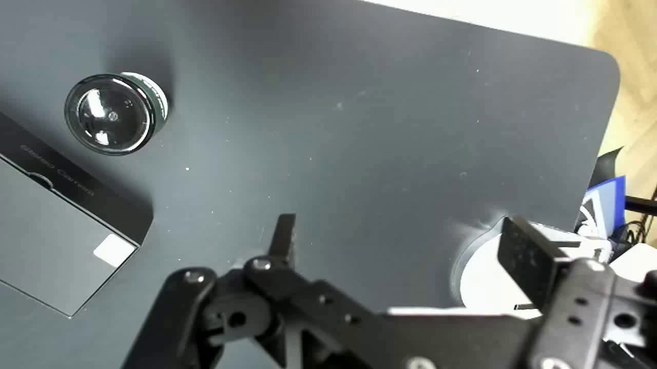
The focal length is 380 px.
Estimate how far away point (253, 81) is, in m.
0.42
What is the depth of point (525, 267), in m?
0.14
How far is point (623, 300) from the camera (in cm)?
10.8
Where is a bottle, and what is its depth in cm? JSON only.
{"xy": [111, 115], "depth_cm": 29.1}
